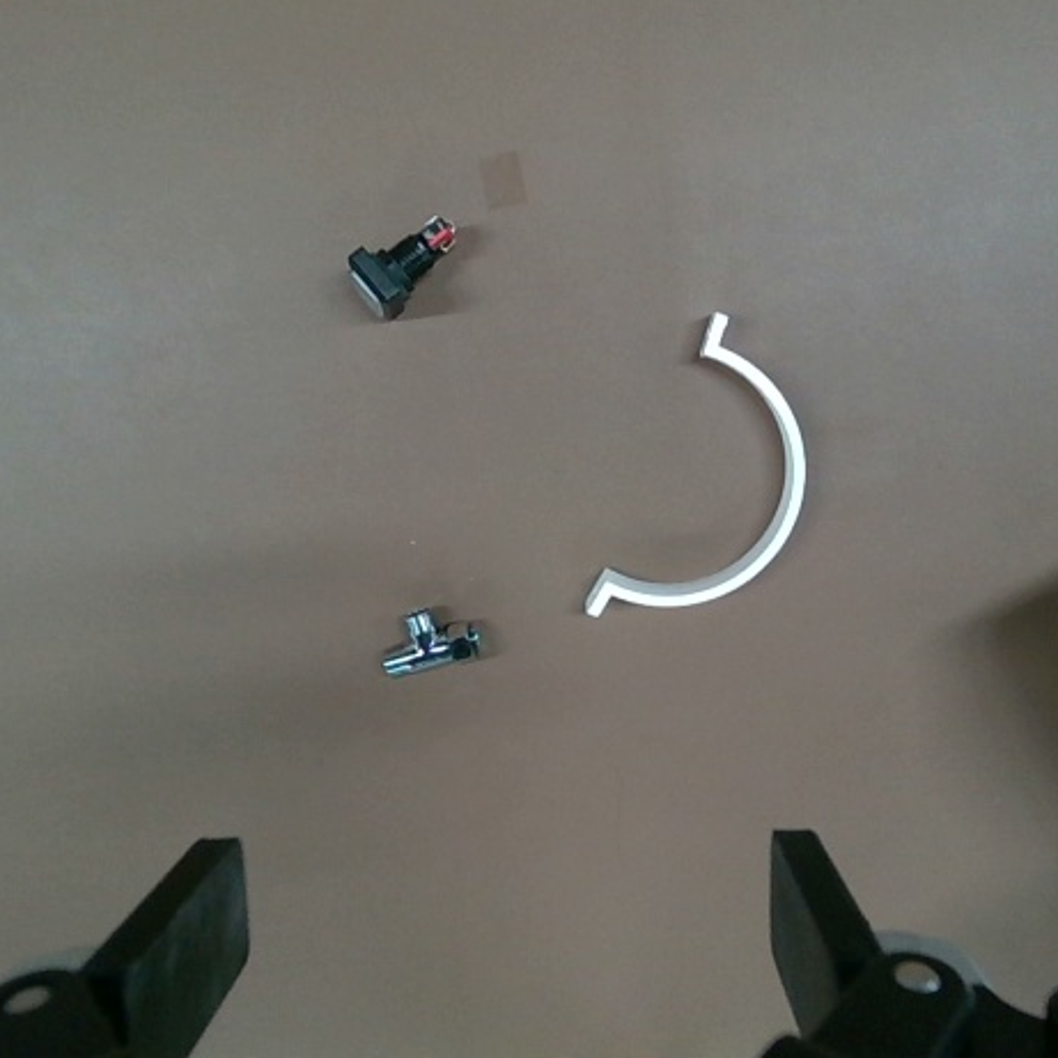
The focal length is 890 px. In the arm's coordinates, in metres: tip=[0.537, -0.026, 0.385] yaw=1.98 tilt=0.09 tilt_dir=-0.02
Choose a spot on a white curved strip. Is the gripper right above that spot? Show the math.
White curved strip: at (611, 586)
Where the gripper would land: (577, 509)
Error right in the picture ≈ 0.020 m
Error up in the picture ≈ -0.044 m
Picture right, in the arm's axes = (cos(yaw), sin(yaw)) = (cos(1.98), sin(1.98)) = (-0.398, 0.917)
Picture up, in the arm's axes = (-sin(yaw), cos(yaw)) = (-0.917, -0.398)
Move = error right × picture right + error up × picture up = 0.020 × (-0.398, 0.917) + (-0.044) × (-0.917, -0.398) = (0.032, 0.036) m
New position = tip + move = (0.537, -0.026) + (0.032, 0.036) = (0.569, 0.010) m
Length of the move = √(0.032² + 0.036²) = 0.048 m
Lined up (within 0.02 m)? 0.048 ≥ 0.02, so no
